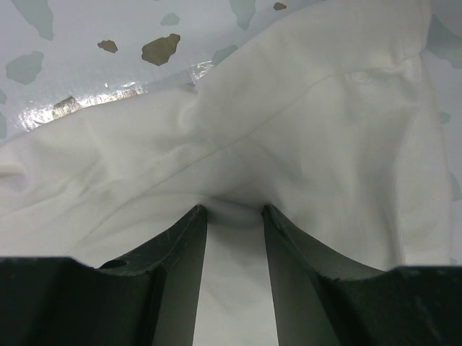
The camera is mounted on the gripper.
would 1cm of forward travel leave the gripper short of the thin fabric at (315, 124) yes
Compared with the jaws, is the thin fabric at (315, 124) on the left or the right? right
